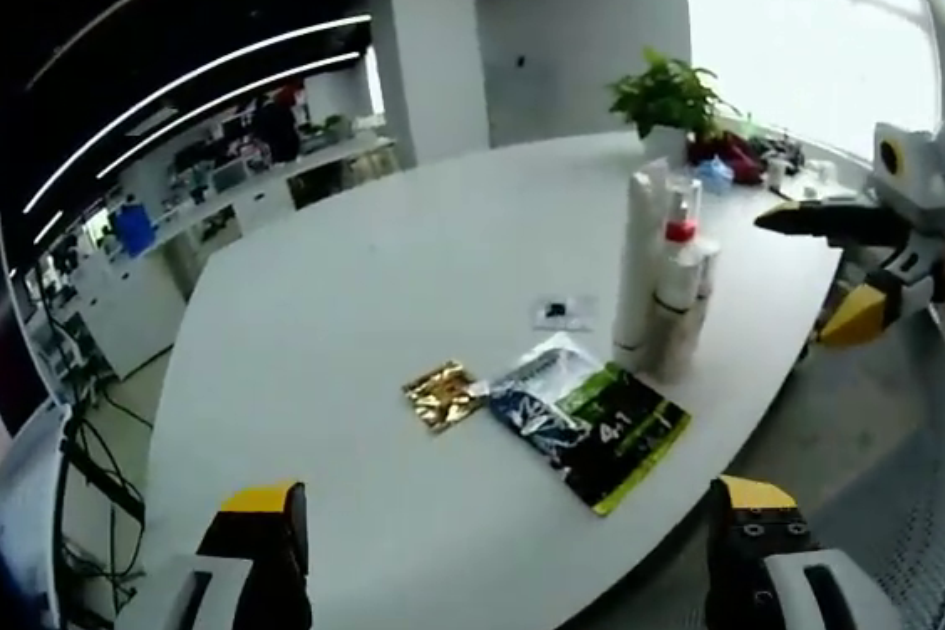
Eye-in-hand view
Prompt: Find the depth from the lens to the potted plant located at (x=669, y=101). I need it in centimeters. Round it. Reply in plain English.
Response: Depth: 71 centimeters.

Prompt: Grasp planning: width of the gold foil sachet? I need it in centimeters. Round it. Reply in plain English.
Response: Roughly 6 centimeters.

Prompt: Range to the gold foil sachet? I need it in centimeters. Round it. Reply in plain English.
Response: About 31 centimeters from the camera.

